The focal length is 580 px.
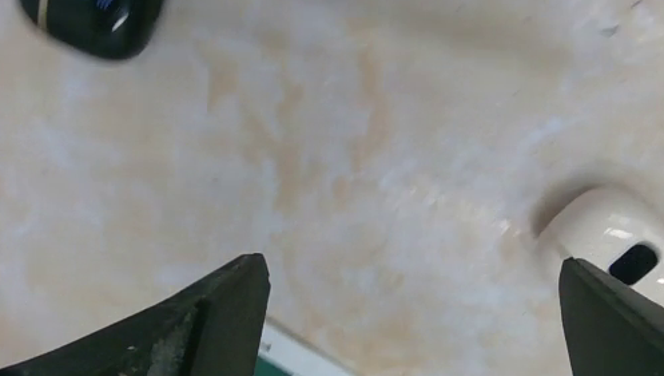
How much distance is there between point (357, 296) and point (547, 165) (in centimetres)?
9.8

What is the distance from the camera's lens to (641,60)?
184 millimetres

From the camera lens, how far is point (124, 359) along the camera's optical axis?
86 millimetres

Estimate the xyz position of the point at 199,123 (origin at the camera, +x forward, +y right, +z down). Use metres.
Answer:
(0.230, -0.050, -0.024)

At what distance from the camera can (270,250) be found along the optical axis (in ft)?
0.814

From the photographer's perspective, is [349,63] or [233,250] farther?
[233,250]

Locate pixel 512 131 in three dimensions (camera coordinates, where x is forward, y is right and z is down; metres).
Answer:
(0.204, 0.066, -0.020)

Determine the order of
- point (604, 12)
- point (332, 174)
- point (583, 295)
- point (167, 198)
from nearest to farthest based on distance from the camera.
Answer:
point (583, 295) → point (604, 12) → point (332, 174) → point (167, 198)

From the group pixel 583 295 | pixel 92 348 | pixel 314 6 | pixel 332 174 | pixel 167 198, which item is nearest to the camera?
pixel 92 348

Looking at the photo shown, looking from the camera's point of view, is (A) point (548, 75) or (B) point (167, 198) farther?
(B) point (167, 198)

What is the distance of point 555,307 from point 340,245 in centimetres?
9.3

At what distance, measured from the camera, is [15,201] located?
0.265 m

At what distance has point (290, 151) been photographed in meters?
0.227

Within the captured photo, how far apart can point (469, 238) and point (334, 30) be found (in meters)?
0.095

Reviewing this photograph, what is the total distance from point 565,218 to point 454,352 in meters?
0.080

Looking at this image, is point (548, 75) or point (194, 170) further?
point (194, 170)

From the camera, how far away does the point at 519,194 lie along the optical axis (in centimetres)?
21.3

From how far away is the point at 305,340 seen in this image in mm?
265

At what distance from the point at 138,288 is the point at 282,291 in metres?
0.067

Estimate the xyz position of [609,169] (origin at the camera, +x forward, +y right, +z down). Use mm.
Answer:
(202, 102, -7)

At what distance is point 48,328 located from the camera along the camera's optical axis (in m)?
0.294

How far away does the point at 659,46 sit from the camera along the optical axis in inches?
7.11

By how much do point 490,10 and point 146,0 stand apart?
0.369 ft
